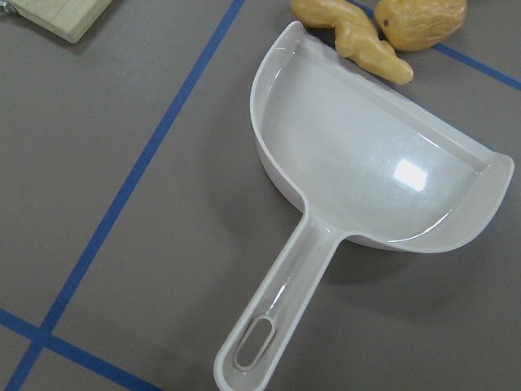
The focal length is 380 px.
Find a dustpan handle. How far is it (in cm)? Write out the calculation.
Location: (242, 370)
Endpoints: (253, 296), (299, 319)
Size in the image = √((299 - 253)² + (319 - 296)²) = 51 px
Actual size ≈ 3.3 cm
Depth = focal length · actual size / size in the image = 380 · 3.3 / 51 = 24.6 cm
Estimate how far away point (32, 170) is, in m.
0.319
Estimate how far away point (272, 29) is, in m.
0.374
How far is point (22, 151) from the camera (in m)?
0.323
